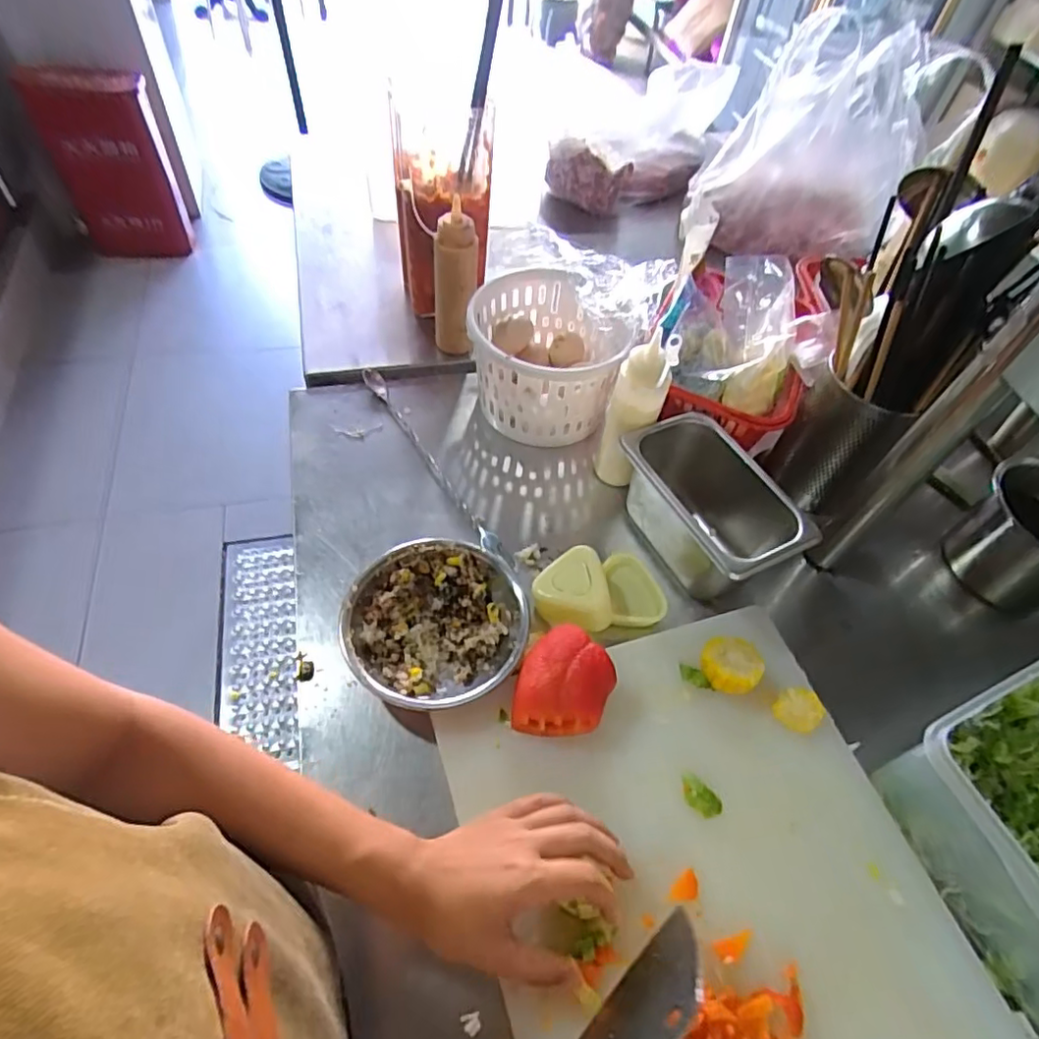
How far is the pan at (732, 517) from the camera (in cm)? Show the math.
Opposite edges: (643, 428), (754, 577)
Real size ≈ 17.4 cm
Size in the image = √((754 - 643)² + (577 - 428)²) = 186 px
Focal length ≈ 610 px
Depth = focal length × real size / size in the image = 610 × 17.4 / 186 = 57.1 cm
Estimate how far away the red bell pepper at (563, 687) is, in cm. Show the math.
Opposite edges: (563, 624), (563, 736)
Real size ≈ 8.8 cm
Size in the image = 736 - 624 = 112 px
Depth = focal length × real size / size in the image = 610 × 8.8 / 112 = 47.9 cm
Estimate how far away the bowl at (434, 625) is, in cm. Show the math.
Opposite edges: (338, 625), (530, 625)
Real size ≈ 16.2 cm
Size in the image = 530 - 338 = 192 px
Depth = focal length × real size / size in the image = 610 × 16.2 / 192 = 51.5 cm
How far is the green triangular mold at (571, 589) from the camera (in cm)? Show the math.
Opposite edges: (588, 546), (589, 633)
Real size ≈ 7.6 cm
Size in the image = √((589 - 588)² + (633 - 546)²) = 87 px
Depth = focal length × real size / size in the image = 610 × 7.6 / 87 = 53.3 cm
